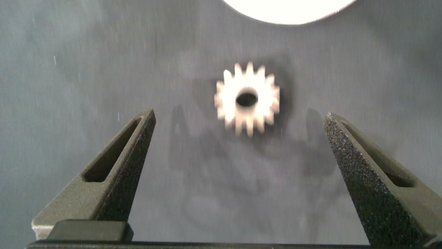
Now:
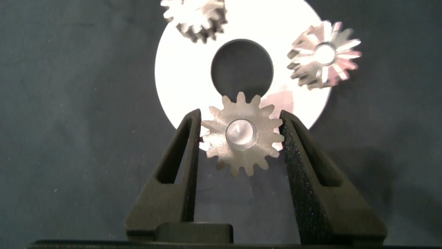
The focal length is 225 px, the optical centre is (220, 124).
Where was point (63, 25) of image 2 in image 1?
out of view
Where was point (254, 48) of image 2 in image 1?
out of view
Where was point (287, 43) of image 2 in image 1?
out of view
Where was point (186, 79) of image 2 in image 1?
out of view
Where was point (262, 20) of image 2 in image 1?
out of view
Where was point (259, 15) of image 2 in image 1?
out of view
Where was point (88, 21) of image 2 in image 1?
out of view
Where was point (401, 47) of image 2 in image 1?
out of view
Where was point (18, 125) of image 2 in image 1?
out of view
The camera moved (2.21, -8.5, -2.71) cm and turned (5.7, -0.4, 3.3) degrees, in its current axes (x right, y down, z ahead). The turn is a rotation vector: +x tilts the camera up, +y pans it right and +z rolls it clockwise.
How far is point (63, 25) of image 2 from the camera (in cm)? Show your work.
Match in image 1: out of view, so can't triangulate
Depth ≈ 18.9 cm
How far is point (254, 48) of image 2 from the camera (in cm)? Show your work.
Match in image 1: out of view, so can't triangulate
Depth ≈ 18.1 cm
